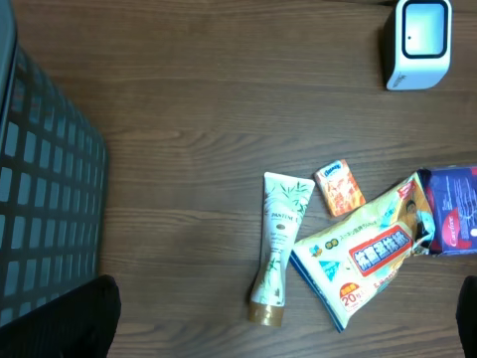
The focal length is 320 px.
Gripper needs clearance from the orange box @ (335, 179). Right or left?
Left.
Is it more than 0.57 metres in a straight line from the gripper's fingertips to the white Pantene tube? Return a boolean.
False
